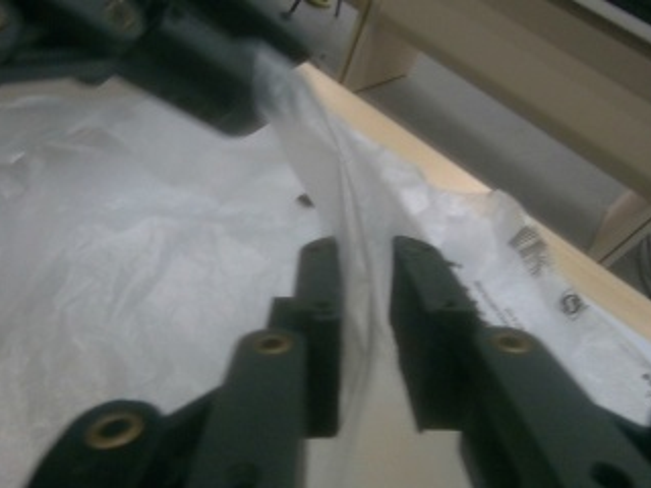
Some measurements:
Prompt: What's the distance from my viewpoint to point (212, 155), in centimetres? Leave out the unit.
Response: 31.2

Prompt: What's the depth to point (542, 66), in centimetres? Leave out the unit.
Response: 138.0

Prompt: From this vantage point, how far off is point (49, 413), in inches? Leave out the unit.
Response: 7.8

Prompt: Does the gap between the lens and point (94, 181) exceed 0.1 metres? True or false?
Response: true

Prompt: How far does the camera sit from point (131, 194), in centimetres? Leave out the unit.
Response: 27.7

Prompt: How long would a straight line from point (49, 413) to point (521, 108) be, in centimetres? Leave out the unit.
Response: 160.4

